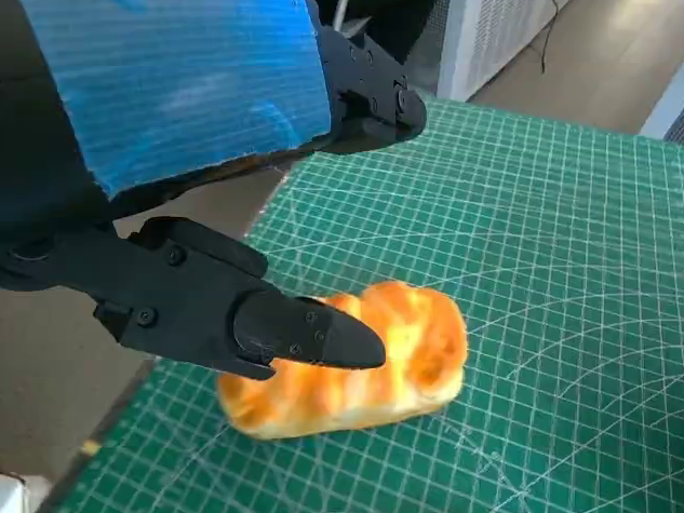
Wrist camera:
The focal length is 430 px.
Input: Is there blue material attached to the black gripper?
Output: Yes, there is.
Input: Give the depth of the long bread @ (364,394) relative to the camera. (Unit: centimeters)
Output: That's 17.4 cm.
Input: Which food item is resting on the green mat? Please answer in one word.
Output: Bread
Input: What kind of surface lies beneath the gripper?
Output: A green mat with grid lines
